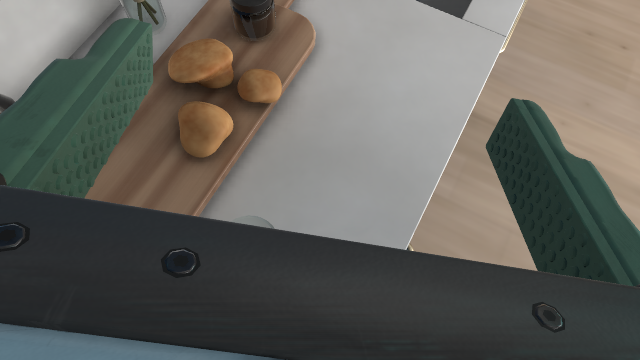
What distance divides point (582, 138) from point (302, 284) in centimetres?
197.3

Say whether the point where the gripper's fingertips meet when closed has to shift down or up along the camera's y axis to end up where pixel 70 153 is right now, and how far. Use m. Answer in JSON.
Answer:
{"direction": "down", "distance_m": 0.023}

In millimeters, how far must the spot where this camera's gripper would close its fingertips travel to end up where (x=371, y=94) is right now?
611

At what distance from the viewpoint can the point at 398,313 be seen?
6.1 centimetres

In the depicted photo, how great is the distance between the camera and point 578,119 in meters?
1.799

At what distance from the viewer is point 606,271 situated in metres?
0.098

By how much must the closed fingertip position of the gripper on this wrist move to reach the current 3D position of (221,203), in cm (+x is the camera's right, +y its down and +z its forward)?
(-14.2, 6.2, 51.6)

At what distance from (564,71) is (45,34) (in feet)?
6.024

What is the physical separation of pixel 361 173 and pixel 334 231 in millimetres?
97

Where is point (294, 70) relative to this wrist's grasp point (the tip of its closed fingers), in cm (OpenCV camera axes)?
(-4.4, -14.3, 59.3)

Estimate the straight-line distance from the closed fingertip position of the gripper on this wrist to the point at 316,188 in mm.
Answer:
530

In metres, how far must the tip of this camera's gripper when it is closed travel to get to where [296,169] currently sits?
0.542

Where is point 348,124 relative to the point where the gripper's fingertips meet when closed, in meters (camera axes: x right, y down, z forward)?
(0.039, -0.056, 0.574)

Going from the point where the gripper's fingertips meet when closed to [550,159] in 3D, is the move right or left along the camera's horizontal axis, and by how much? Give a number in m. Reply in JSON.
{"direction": "right", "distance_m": 0.057}

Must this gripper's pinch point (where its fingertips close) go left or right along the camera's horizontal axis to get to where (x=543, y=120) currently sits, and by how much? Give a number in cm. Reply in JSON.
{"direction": "right", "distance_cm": 6.2}

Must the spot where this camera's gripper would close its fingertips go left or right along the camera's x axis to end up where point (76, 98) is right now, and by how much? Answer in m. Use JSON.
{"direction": "left", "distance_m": 0.057}

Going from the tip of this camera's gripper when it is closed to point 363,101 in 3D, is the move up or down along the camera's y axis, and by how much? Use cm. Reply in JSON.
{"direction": "up", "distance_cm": 9.4}

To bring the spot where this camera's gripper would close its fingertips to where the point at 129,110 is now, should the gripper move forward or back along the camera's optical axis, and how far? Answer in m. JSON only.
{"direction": "back", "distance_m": 0.021}

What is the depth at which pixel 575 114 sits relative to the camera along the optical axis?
180.8cm

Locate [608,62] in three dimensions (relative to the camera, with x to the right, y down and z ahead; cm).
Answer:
(116.5, -47.5, 191.4)
